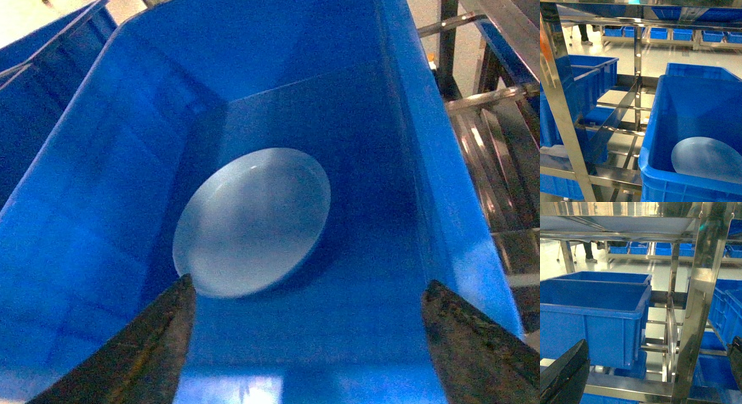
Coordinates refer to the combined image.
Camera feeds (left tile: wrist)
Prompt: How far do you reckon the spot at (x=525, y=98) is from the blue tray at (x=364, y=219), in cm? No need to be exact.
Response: 32 cm.

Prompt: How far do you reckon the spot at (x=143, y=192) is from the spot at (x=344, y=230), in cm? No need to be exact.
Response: 25 cm.

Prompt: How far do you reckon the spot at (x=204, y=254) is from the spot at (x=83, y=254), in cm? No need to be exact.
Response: 12 cm.

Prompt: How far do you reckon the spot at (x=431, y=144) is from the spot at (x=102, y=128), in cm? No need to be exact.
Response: 34 cm.

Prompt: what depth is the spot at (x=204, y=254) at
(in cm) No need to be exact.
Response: 38 cm.

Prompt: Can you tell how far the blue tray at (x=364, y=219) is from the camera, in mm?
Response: 332 mm.

